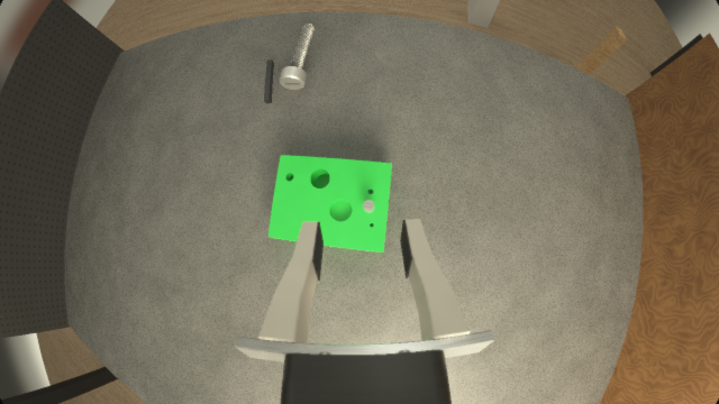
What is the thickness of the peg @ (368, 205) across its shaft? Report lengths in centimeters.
1 cm
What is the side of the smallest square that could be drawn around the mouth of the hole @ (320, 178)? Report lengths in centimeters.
2 cm
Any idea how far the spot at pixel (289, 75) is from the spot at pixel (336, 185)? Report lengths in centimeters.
17 cm
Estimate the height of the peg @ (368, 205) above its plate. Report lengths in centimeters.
2 cm
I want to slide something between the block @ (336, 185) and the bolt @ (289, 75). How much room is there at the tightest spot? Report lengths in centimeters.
11 cm
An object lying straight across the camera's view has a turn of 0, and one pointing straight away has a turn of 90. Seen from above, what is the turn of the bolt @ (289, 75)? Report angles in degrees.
83 deg
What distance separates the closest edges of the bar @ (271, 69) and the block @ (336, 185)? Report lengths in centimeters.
11 cm
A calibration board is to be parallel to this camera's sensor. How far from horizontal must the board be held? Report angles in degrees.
9 deg
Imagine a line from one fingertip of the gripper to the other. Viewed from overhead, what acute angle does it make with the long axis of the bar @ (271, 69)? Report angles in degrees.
86 deg
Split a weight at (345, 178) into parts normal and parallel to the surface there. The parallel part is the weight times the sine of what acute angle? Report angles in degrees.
0 deg
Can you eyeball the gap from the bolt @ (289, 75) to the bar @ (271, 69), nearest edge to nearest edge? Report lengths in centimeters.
2 cm
